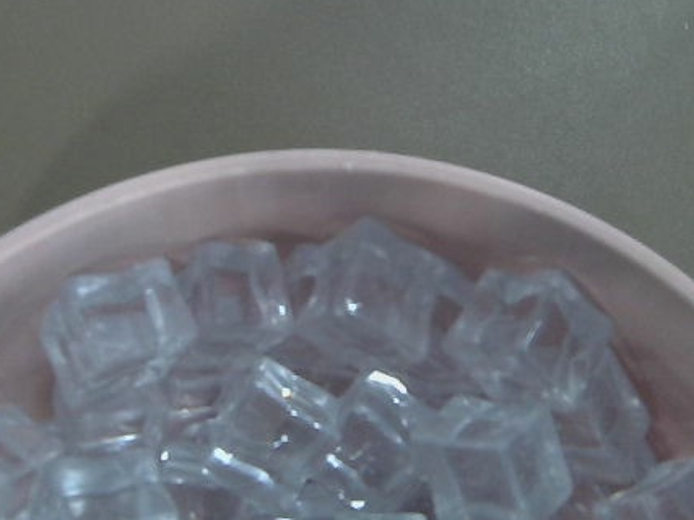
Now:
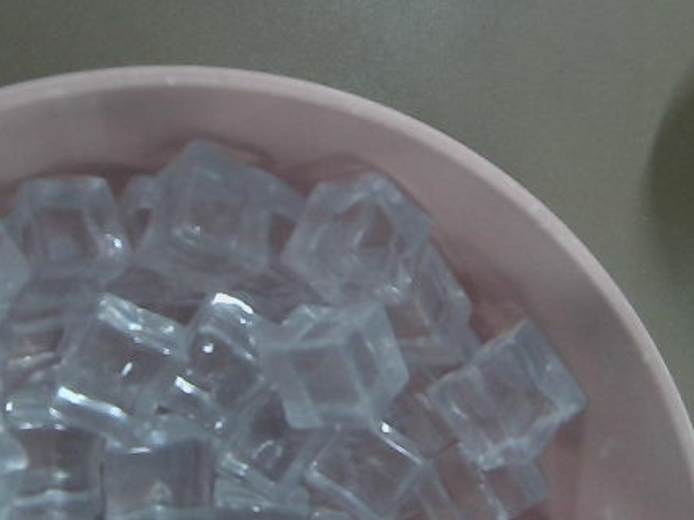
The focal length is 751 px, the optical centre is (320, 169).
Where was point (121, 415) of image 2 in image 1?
[268, 481]
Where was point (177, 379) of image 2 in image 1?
[327, 455]
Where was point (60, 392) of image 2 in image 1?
[215, 452]
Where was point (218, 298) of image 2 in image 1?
[374, 375]
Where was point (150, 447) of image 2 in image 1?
[294, 519]
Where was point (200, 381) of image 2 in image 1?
[349, 458]
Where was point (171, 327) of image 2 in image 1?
[324, 399]
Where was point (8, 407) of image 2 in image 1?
[164, 456]
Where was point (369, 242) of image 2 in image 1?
[540, 342]
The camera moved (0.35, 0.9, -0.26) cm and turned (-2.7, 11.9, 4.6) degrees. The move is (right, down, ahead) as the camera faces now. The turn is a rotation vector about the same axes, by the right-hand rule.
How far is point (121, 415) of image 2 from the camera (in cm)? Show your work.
Same point in image 1: (268, 481)
Lens distortion: small
Without the rotation = (268, 481) rotated by (2.7, -11.9, -4.6) degrees = (134, 459)
Disparity in y = 459 − 415 = 44 px
Pixels from centre = 459 − 169 = 290 px
Depth = (focal length × move down − pixels from centre × move ahead) / disparity = (751 × 0.9 − 290 × (-0.26)) / 44 = (675.9 − (-75.4)) / 44 = 751.3 / 44 = 17.1 cm
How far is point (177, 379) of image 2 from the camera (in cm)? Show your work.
Same point in image 1: (327, 455)
Lens distortion: small
Without the rotation = (327, 455) rotated by (2.7, -11.9, -4.6) degrees = (192, 424)
Disparity in y = 424 − 379 = 45 px
Pixels from centre = 424 − 169 = 255 px
Depth = (focal length × move down − pixels from centre × move ahead) / disparity = (751 × 0.9 − 255 × (-0.26)) / 45 = (675.9 − (-66.3)) / 45 = 742.2 / 45 = 16.5 cm
